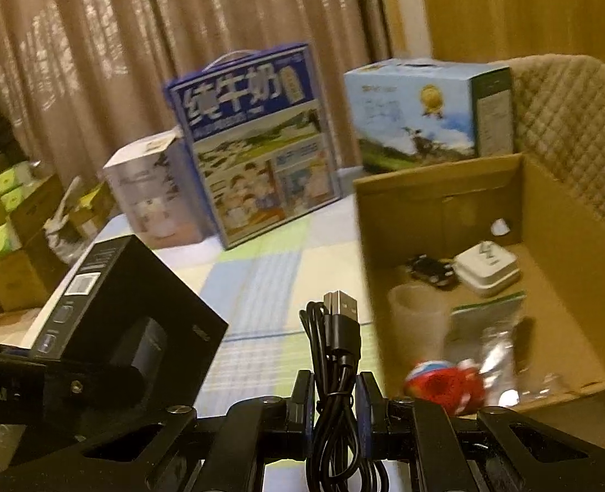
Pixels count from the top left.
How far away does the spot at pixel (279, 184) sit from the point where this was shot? 66.2 centimetres
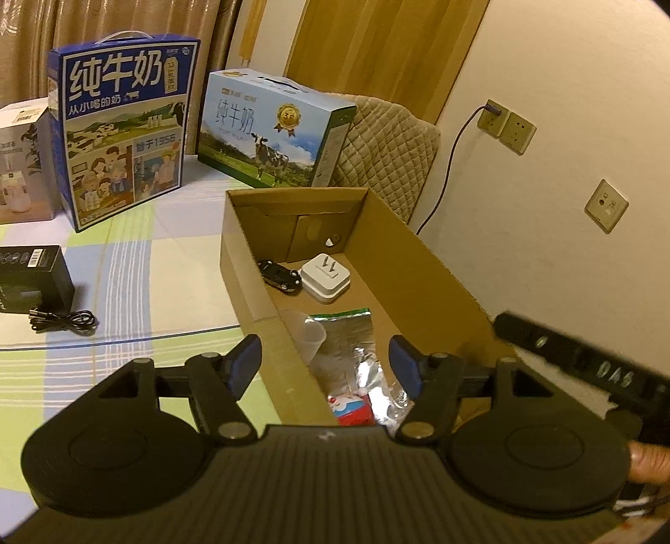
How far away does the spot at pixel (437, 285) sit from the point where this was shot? 36.2 centimetres
